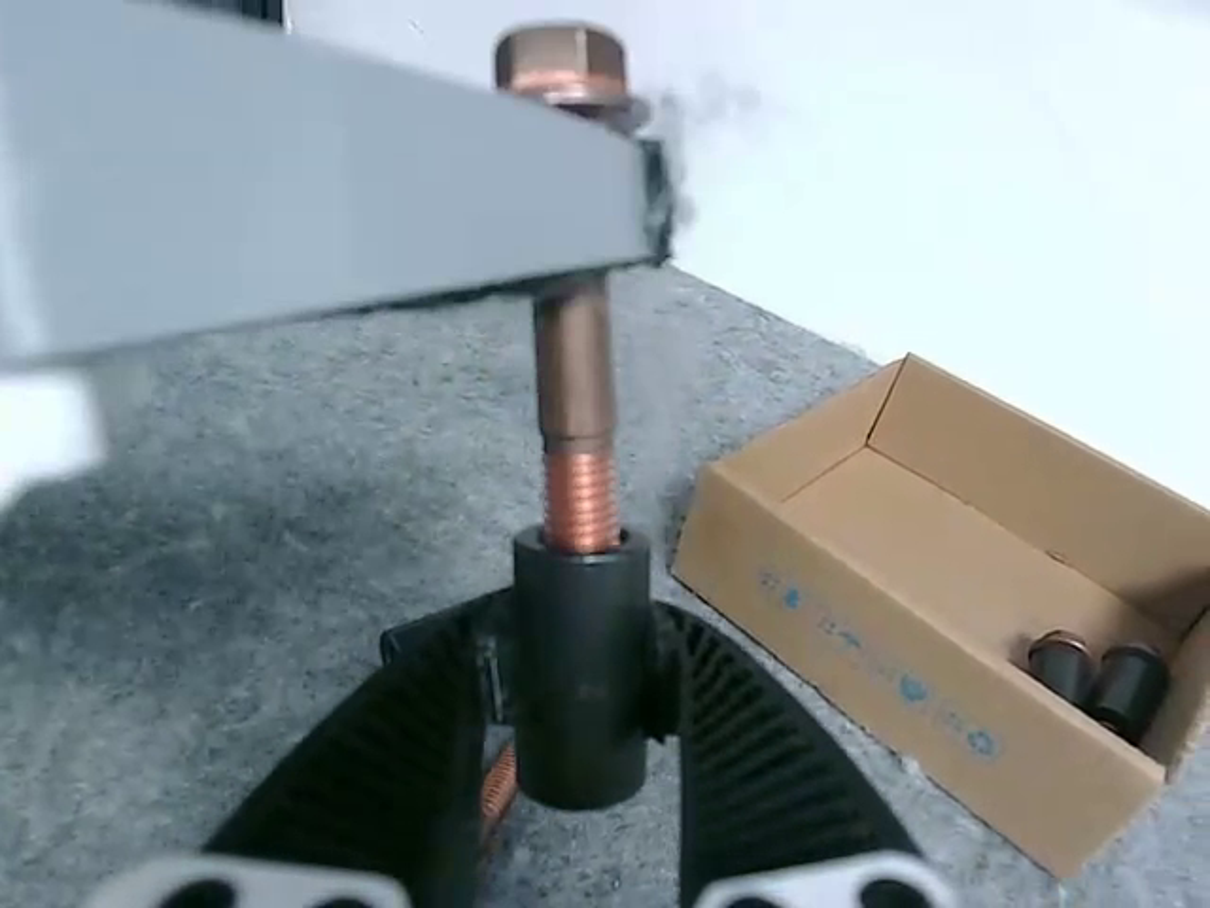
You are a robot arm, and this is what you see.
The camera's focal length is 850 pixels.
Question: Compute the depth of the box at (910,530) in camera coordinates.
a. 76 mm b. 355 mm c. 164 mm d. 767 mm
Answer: b. 355 mm

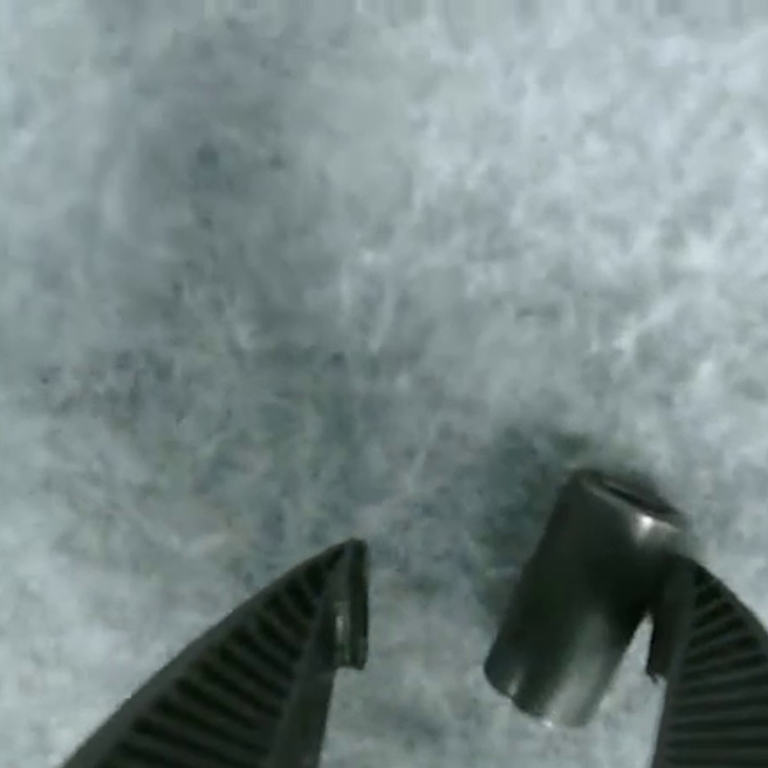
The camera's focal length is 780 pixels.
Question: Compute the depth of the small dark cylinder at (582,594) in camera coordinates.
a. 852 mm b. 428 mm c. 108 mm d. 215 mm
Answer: c. 108 mm

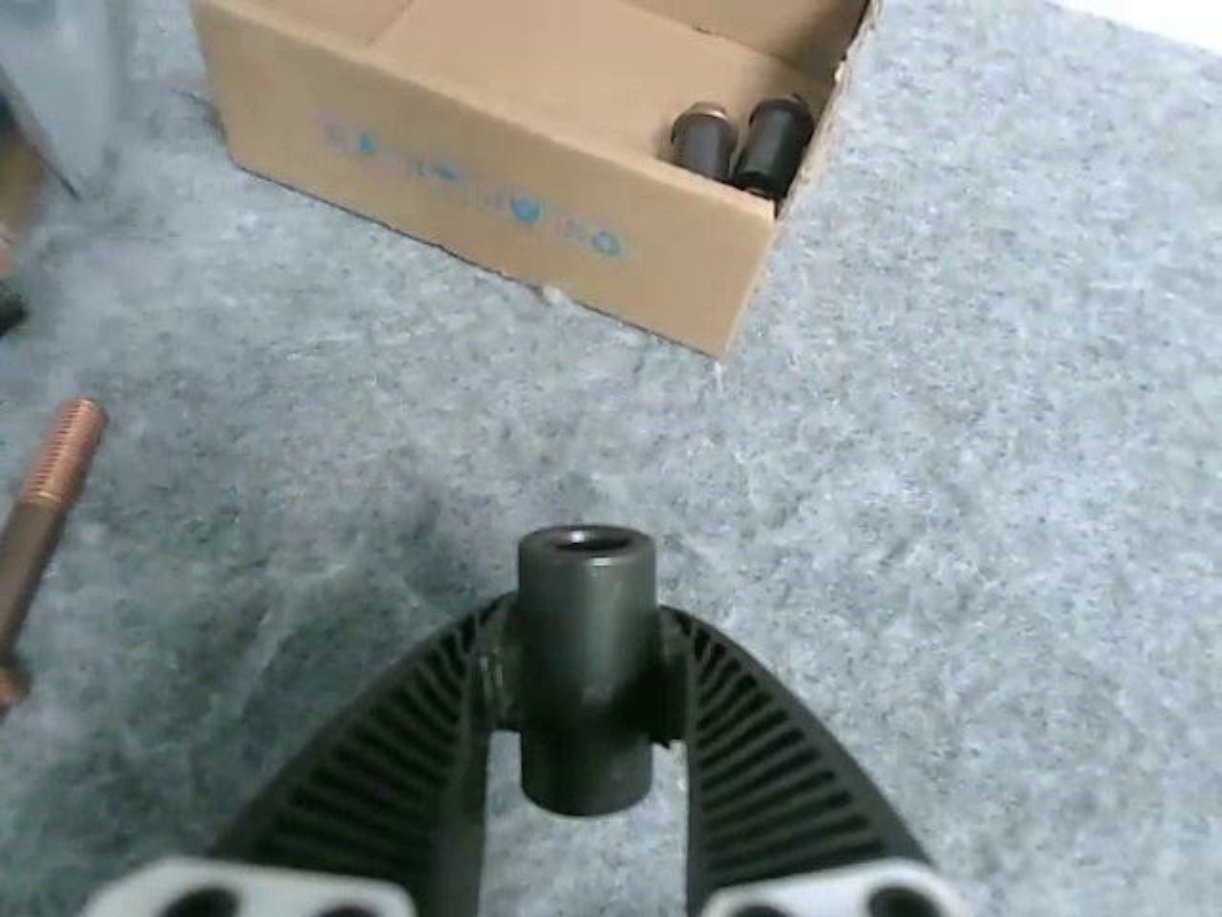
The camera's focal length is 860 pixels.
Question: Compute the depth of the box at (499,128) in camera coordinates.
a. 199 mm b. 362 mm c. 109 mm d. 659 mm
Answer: a. 199 mm

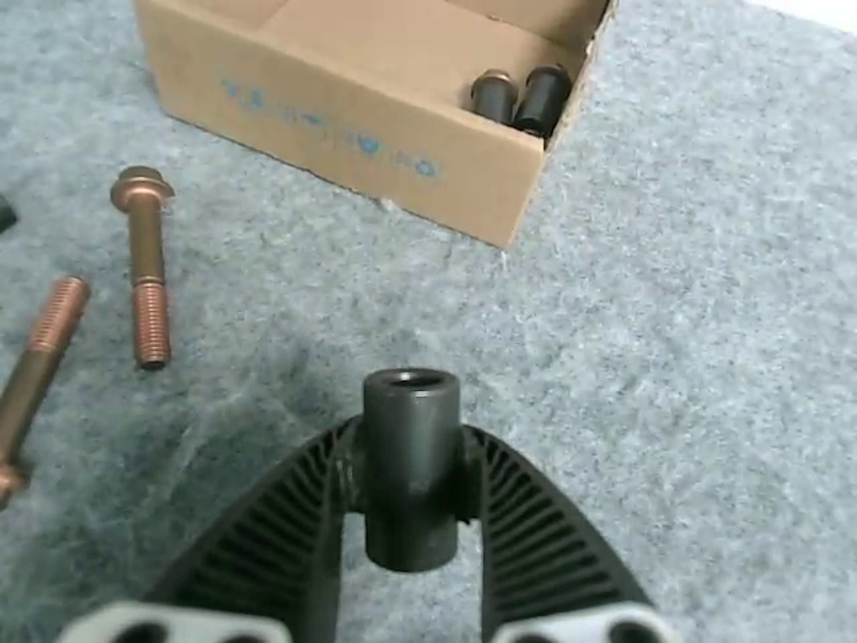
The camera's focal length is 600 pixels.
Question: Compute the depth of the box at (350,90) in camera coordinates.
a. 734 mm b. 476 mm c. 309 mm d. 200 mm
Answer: d. 200 mm

